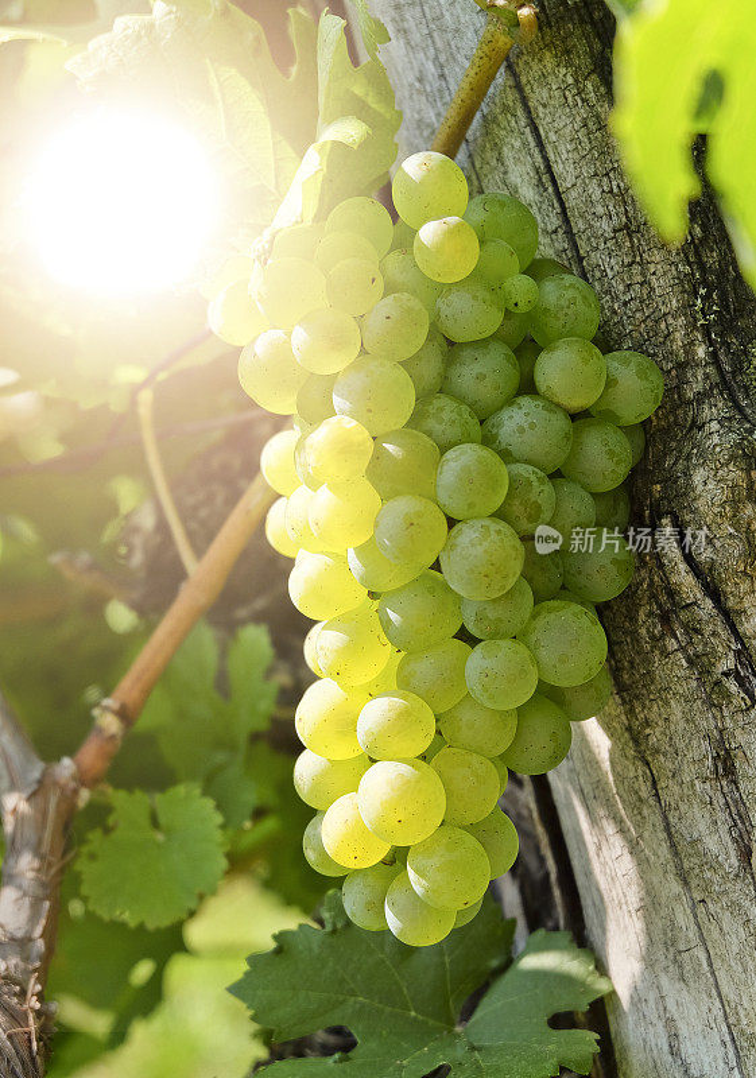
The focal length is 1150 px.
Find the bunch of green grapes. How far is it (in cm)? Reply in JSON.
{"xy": [437, 523], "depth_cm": 24.2}
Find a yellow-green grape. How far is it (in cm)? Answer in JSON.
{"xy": [402, 801], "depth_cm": 23.5}
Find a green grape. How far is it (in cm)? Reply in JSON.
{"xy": [565, 643], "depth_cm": 24.2}
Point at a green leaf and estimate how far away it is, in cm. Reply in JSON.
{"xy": [152, 857], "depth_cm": 38.8}
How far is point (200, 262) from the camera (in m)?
0.310
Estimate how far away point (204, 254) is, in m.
0.309
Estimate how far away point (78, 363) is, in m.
0.422
